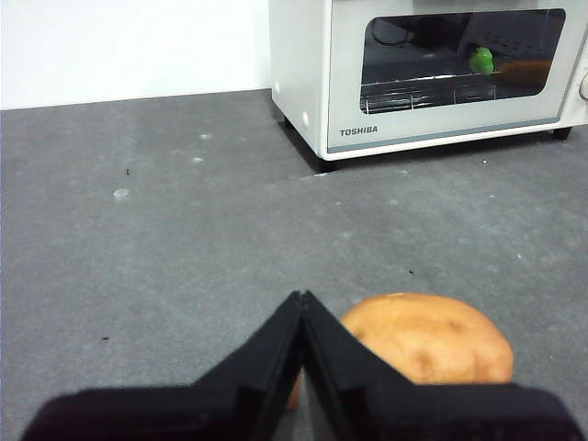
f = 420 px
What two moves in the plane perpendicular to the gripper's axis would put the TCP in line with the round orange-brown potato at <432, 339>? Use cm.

right: 5.8 / down: 4.4

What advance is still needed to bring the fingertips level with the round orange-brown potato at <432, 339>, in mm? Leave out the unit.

52

